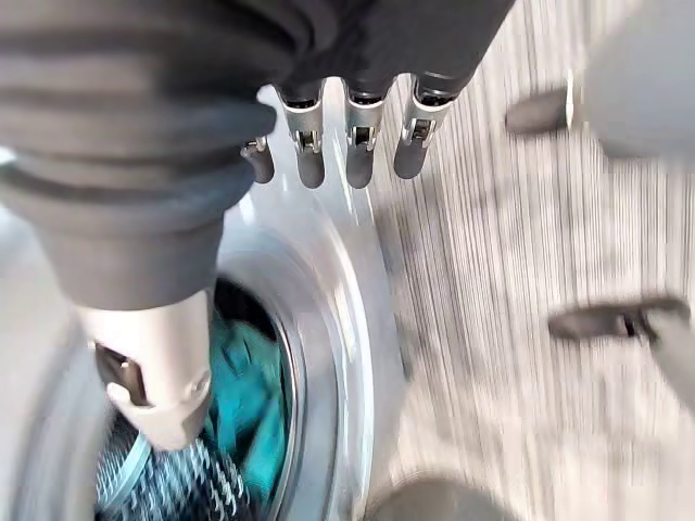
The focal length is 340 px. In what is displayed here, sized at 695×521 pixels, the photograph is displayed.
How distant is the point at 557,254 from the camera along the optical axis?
53.6cm

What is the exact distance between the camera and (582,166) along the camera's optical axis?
490 millimetres

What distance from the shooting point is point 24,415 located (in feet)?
0.47

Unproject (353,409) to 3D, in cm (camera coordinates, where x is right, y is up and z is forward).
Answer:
(2.9, -17.0, 43.6)

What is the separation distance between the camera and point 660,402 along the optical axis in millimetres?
539

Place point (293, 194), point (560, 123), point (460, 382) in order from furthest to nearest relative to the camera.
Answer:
point (460, 382)
point (560, 123)
point (293, 194)

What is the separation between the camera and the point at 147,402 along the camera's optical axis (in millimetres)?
62

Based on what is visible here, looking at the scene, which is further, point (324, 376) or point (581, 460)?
point (581, 460)

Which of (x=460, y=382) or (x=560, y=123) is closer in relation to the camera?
(x=560, y=123)

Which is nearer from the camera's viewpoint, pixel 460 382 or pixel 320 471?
pixel 320 471

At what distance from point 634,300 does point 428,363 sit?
335 millimetres

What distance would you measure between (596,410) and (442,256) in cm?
36.6

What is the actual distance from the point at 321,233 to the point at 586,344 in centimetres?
48.6

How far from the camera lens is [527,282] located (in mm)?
563

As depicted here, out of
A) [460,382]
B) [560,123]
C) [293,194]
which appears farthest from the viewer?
[460,382]

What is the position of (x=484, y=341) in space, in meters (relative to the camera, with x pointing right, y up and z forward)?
(0.277, -0.117, 0.617)

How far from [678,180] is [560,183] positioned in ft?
0.45

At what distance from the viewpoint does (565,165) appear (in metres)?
0.50

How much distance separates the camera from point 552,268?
544 mm

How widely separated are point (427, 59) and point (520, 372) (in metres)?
0.65

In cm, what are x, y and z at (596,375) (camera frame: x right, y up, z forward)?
(43.8, -16.2, 56.4)

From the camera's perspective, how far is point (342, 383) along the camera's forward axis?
0.43 metres

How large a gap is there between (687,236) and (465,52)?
1.971 ft
